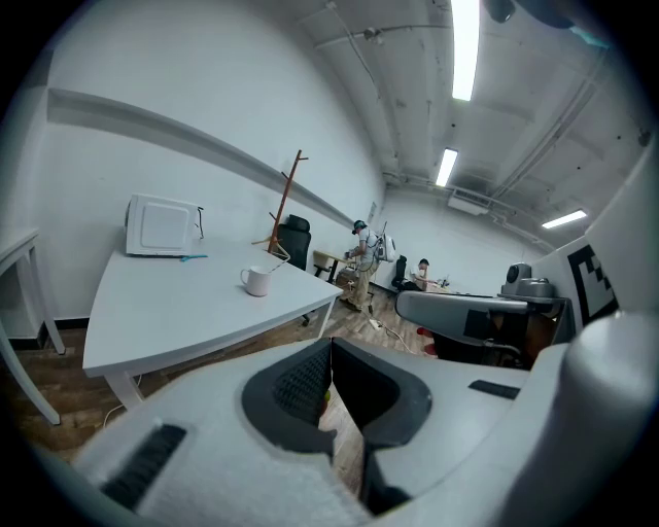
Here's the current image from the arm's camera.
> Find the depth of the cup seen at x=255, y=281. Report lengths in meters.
0.501 meters
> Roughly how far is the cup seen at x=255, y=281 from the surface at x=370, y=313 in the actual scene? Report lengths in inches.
91.7 inches
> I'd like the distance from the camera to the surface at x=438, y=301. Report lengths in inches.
3.9 inches
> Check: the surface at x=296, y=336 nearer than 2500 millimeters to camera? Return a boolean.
True
